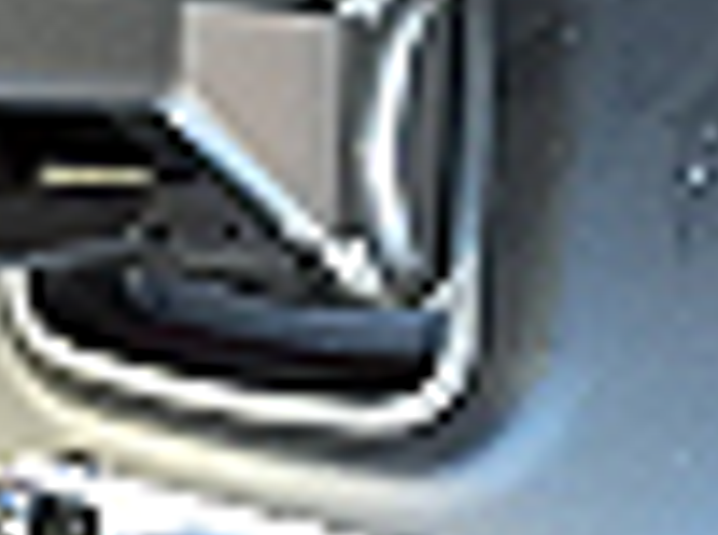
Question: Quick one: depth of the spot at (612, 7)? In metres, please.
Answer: About 0.460 m.

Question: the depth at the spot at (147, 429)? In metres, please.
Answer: 0.526 m.

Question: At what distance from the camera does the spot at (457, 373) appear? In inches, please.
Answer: Estimated at 17.9 in.

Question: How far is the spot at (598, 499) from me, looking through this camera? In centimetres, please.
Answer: Close to 46.0 cm.

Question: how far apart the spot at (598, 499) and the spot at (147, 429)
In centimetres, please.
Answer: That's roughly 18.5 cm.

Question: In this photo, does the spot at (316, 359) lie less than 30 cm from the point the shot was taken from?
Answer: No

